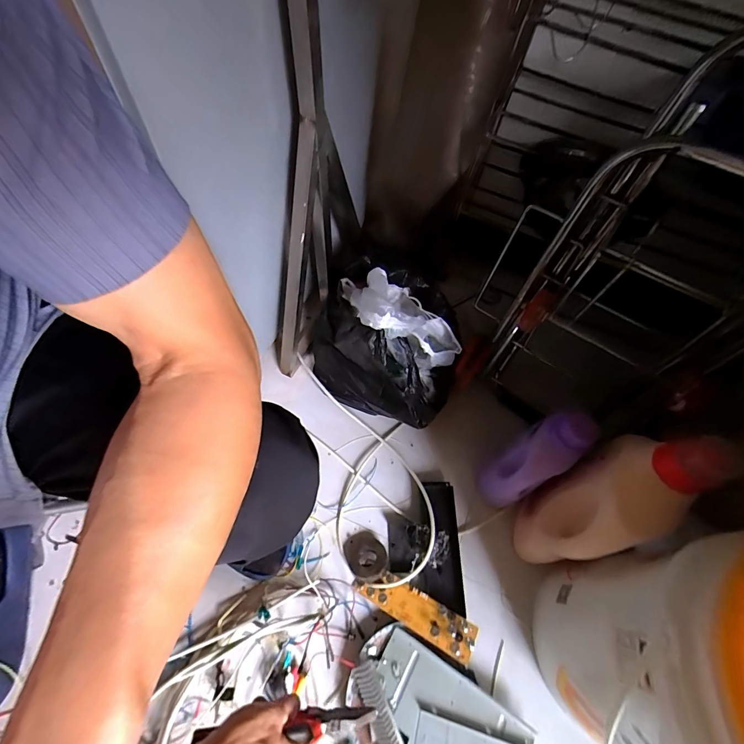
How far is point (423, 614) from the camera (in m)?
0.59
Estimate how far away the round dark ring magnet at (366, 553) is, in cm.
63.7
